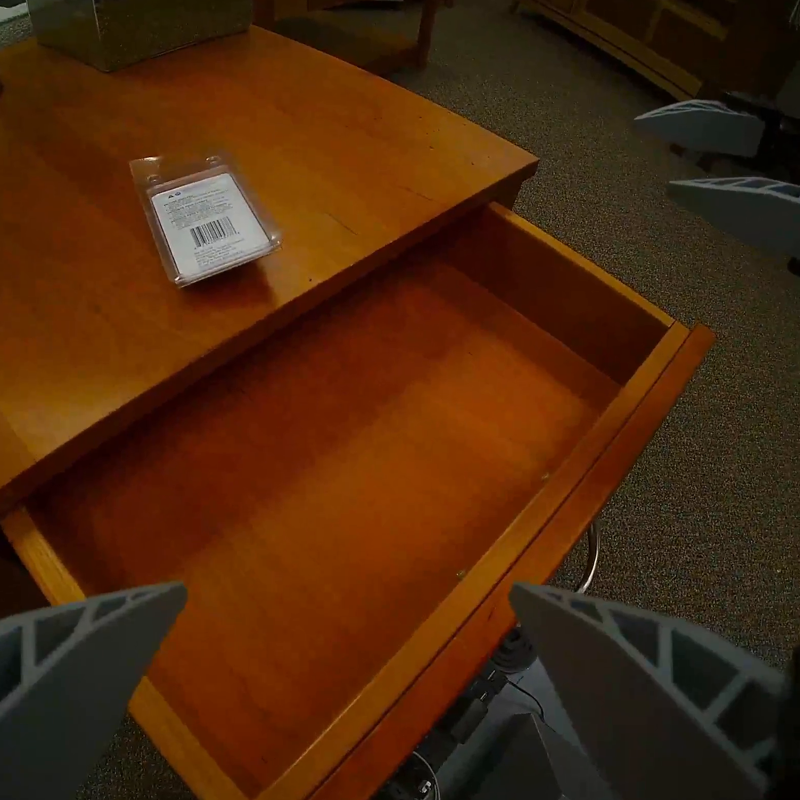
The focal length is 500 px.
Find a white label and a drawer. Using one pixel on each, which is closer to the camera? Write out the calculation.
White label: pixel (209, 224), depth ≈ 30.4 cm
Drawer: pixel (346, 497), depth ≈ 35.2 cm
Compare the depths: 30.4 < 35.2
Answer: white label
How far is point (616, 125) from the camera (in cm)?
182.5
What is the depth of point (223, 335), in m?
0.283
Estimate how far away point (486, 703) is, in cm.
63.3
